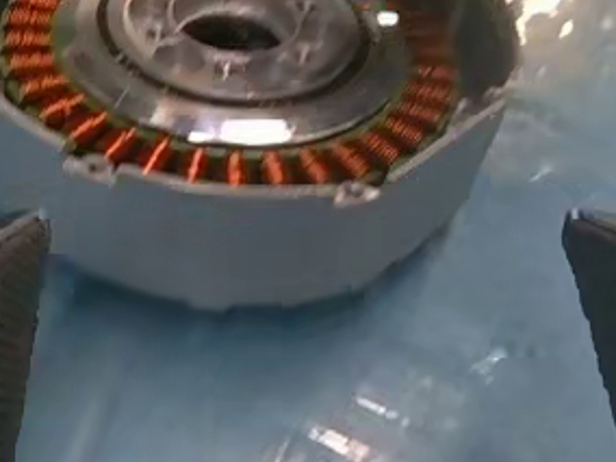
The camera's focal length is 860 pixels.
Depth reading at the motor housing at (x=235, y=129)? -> around 5 inches
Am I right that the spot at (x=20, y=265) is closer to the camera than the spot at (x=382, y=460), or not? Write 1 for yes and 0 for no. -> 1
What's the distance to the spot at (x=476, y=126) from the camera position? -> around 5 inches
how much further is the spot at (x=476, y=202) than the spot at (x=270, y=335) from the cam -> around 1 inch
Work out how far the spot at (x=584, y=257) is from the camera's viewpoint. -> around 4 inches
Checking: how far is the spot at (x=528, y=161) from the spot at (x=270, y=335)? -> around 3 inches
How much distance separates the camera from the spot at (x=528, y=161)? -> around 7 inches
